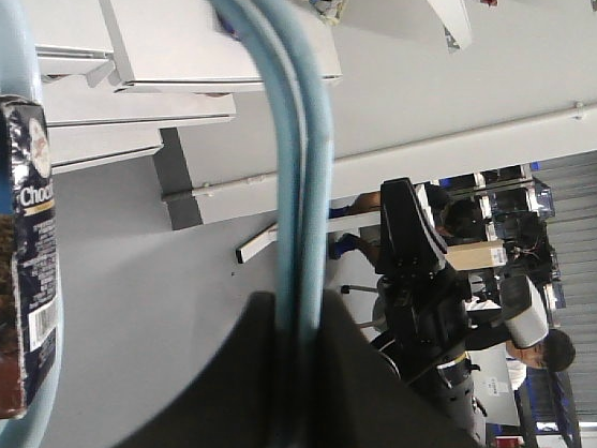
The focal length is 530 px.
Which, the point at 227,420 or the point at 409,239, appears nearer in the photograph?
the point at 227,420

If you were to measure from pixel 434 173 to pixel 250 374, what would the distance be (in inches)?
55.29

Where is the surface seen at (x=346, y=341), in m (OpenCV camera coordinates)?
(0.008, 0.020, 0.091)

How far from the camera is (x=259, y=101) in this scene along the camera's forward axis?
1478 millimetres

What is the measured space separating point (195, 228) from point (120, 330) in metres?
0.499

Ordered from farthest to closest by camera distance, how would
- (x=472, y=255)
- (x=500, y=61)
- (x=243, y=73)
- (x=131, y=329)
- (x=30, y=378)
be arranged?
(x=472, y=255) > (x=131, y=329) > (x=500, y=61) > (x=243, y=73) > (x=30, y=378)

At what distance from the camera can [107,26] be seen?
1.669 ft

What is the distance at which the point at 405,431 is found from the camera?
6.7 cm

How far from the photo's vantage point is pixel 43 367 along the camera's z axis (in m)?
0.219

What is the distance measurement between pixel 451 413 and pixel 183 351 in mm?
1395

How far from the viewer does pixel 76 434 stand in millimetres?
1285

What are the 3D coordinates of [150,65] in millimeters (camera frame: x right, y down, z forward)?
(-157, -168, 556)

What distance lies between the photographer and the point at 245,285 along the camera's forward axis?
7.103ft

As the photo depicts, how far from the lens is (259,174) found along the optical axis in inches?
61.83

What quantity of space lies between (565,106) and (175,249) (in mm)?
1200

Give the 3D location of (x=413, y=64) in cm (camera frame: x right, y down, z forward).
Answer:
(29.4, -40.7, 133.4)

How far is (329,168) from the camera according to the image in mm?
93

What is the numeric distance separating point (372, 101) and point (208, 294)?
0.918m

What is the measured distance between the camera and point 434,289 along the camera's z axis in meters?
0.404

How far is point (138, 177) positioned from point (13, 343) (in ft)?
4.818

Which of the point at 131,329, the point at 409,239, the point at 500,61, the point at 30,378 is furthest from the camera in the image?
the point at 131,329

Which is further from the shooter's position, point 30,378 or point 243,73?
point 243,73
